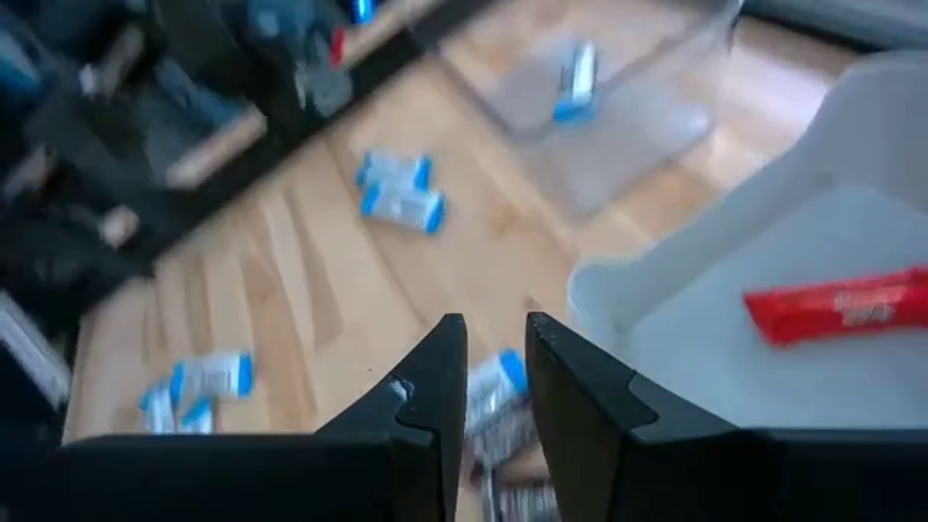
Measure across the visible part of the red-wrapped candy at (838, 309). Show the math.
Real span ≈ 2.5 cm
Endpoints: (835, 281), (842, 333)
Apparent span = √((842 − 835)² + (333 − 281)²) = 52 px
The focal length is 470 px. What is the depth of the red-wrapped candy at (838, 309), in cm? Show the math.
Distance from the camera = focal length × real span ÷ apparent span = 470 × 2.5 ÷ 52 = 22.6 cm
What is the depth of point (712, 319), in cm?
26.3
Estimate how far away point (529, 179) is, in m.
0.385
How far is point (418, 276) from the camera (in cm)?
38.0
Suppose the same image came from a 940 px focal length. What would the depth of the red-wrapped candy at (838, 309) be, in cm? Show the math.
Distance from the camera = focal length × real span ÷ apparent span = 940 × 2.5 ÷ 52 = 45.2 cm
